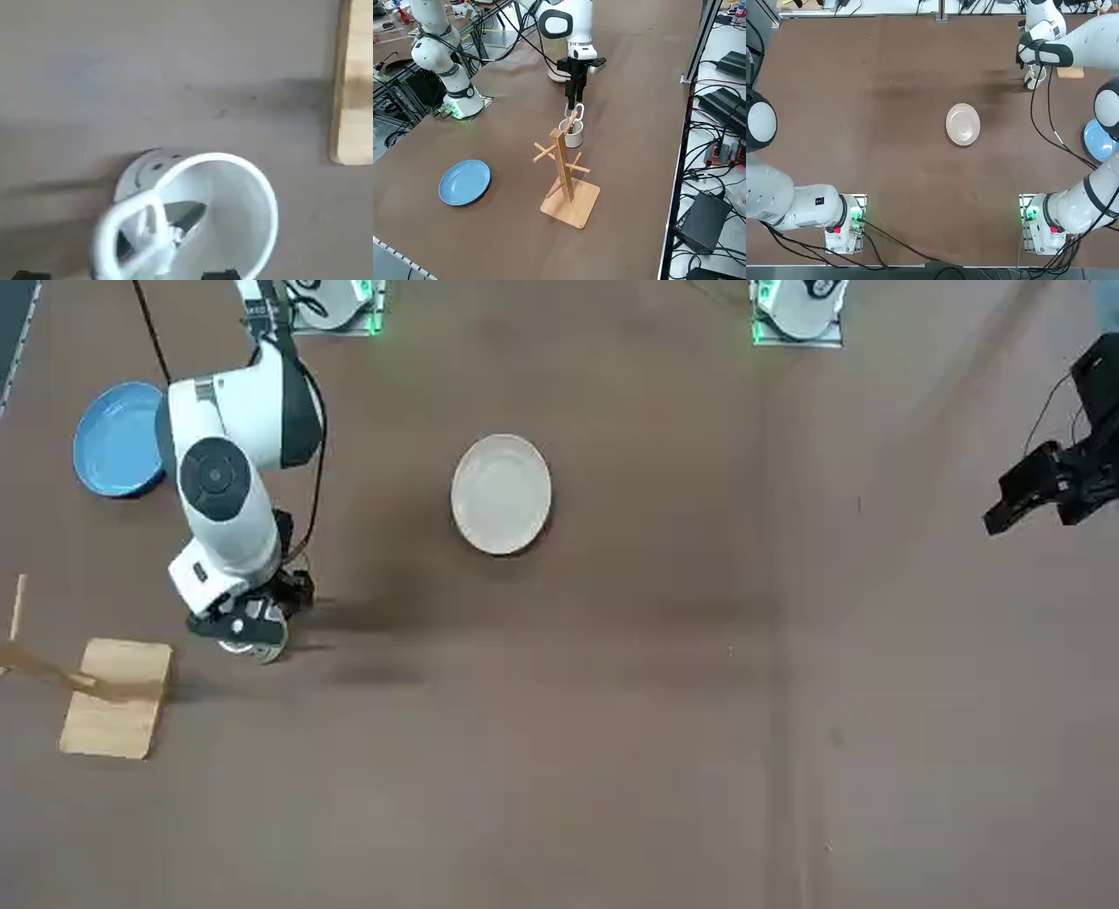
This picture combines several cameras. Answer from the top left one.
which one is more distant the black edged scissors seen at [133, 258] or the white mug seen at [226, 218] white mug
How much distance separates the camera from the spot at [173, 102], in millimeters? 299
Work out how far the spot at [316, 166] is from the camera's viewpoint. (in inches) 14.2
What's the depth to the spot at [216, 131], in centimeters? 31.7
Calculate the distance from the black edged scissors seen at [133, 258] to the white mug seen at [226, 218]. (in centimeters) 11.1
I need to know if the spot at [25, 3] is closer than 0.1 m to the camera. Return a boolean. False
